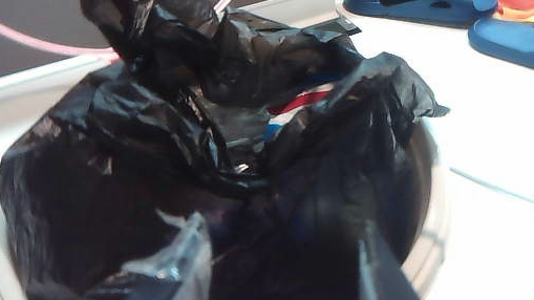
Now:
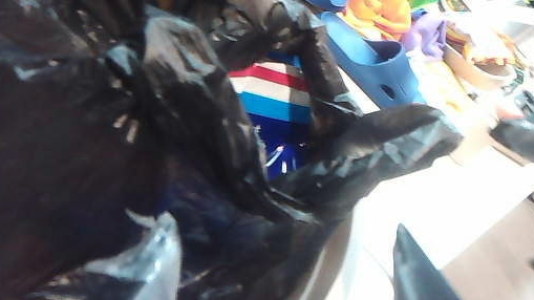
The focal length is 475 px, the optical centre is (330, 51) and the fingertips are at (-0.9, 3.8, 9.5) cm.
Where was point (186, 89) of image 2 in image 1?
[127, 124]
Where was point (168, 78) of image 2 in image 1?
[112, 121]
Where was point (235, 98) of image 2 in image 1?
[177, 117]
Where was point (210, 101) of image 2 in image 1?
[151, 125]
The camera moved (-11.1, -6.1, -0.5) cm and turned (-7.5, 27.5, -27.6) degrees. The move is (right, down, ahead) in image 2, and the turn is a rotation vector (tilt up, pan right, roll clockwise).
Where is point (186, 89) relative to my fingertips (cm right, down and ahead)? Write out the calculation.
Same point in image 1: (127, 124)
Lens distortion: small
Without the rotation = (127, 124) rotated by (7.5, -27.5, 27.6) degrees = (-241, -140)
Parallax in x = -241 - 186 = -427 px
Pixels from centre = -241 - 330 = -571 px
Depth = (focal length · move right - pixels from centre · move ahead) / parallax = (475 · (-11.1) - (-571) · (-0.5)) / (-427) = (-5272.5 - 285.5) / (-427) = -5558 / (-427) = 13.0 cm
Right of the camera = (x - centre x) · depth / focal length = (186 - 330) · 13.0 / 475 = -3.9 cm
Down from the camera = (y - centre y) · depth / focal length = (89 - 51) · 13.0 / 475 = 1.0 cm
Offset = (right, down, depth) - fingertips = (-3.9, 1.0, 13.0) - (-0.9, 3.8, 9.5) = (-3.0, -2.8, 3.5) cm
Between the fingers? no
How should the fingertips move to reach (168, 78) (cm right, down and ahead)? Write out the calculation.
Same point in image 1: (112, 121)
Lens distortion: small
Without the rotation = (112, 121) rotated by (7.5, -27.5, 27.6) degrees = (-269, -157)
Parallax in x = -269 - 168 = -437 px
Pixels from centre = -269 - 330 = -599 px
Depth = (focal length · move right - pixels from centre · move ahead) / parallax = (475 · (-11.1) - (-599) · (-0.5)) / (-437) = (-5272.5 - 299.5) / (-437) = -5572 / (-437) = 12.8 cm
Right of the camera = (x - centre x) · depth / focal length = (168 - 330) · 12.8 / 475 = -4.4 cm
Down from the camera = (y - centre y) · depth / focal length = (78 - 51) · 12.8 / 475 = 0.7 cm
Offset = (right, down, depth) - fingertips = (-4.4, 0.7, 12.8) - (-0.9, 3.8, 9.5) = (-3.5, -3.1, 3.3) cm
Between the fingers? no
